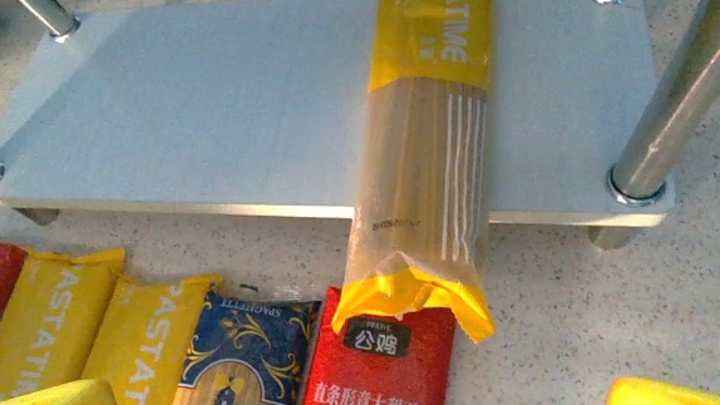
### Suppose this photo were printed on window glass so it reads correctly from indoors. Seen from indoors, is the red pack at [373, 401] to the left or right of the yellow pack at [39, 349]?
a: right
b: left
a

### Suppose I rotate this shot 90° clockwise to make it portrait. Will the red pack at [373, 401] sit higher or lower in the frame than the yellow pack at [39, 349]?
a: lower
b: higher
a

